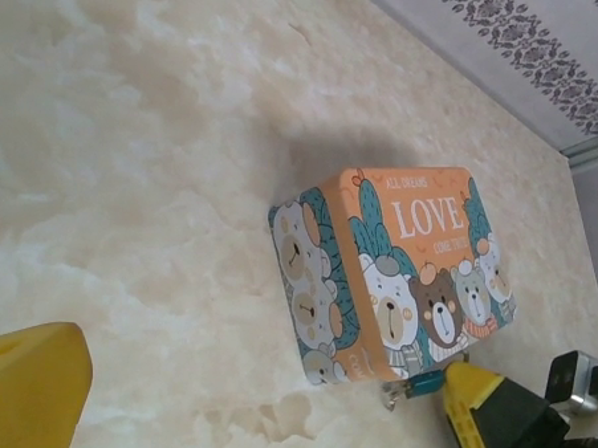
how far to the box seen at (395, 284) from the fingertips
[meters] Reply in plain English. Distance is 0.231 m.
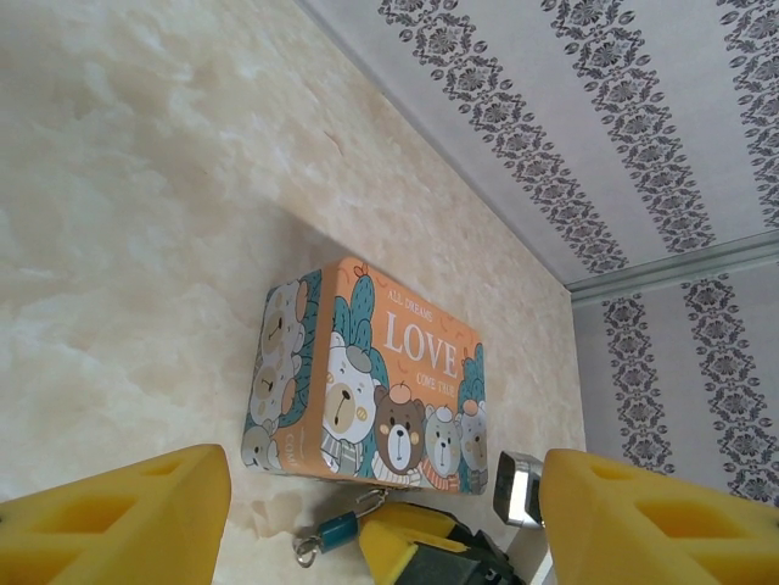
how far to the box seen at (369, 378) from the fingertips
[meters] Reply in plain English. Distance is 0.191 m.
